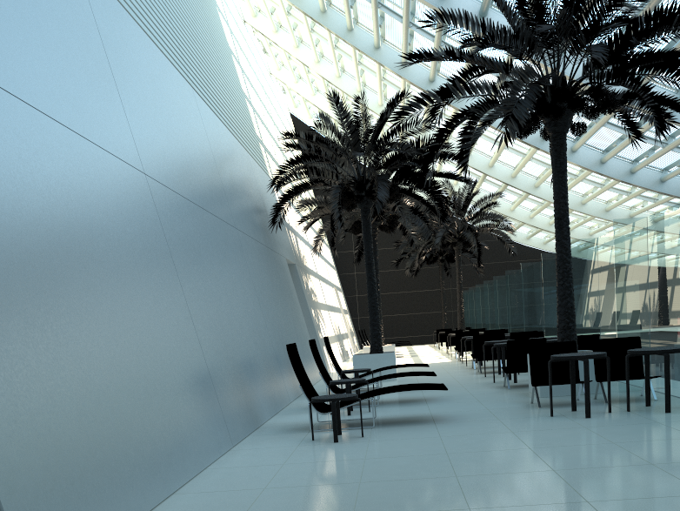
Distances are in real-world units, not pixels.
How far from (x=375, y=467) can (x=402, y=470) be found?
1.06 feet

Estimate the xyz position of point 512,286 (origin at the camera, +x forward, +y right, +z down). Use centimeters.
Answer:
(2301, 520, 93)

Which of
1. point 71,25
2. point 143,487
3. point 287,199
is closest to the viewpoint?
point 143,487

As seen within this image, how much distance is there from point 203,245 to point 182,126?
7.43ft

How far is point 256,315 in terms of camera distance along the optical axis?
13.3 meters

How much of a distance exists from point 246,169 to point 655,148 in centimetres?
1181

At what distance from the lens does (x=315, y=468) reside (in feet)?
23.0

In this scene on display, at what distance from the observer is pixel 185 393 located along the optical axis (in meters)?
7.69

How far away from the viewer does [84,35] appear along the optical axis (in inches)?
341

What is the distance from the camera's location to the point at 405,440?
837 cm

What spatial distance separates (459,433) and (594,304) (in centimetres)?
691

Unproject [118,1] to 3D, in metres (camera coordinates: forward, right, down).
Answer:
(10.89, -2.85, -3.19)

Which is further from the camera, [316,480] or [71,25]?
[71,25]

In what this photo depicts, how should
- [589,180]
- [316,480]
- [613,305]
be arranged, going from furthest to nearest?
[589,180] > [613,305] > [316,480]

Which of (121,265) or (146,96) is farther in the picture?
(146,96)

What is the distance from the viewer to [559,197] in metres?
12.4

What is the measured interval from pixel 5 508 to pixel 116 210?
411cm

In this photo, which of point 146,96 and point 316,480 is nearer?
point 316,480

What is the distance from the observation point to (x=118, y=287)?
22.6ft

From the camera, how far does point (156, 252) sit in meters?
8.44

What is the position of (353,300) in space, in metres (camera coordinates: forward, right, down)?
(42.89, 0.75, 2.52)

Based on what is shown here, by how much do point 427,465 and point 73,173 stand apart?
3985 mm

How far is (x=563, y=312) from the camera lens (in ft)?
39.9
